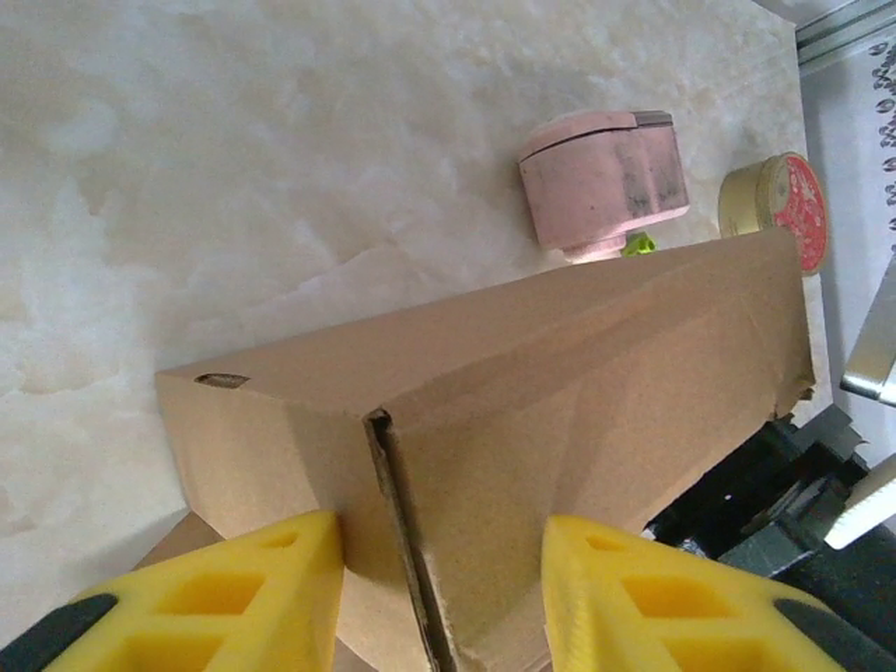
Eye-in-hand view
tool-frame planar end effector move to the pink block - right: 7.8 cm / up: 2.8 cm
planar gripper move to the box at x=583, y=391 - right: 2.5 cm / up: 1.9 cm
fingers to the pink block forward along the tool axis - 20.9 cm
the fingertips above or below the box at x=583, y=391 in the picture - below
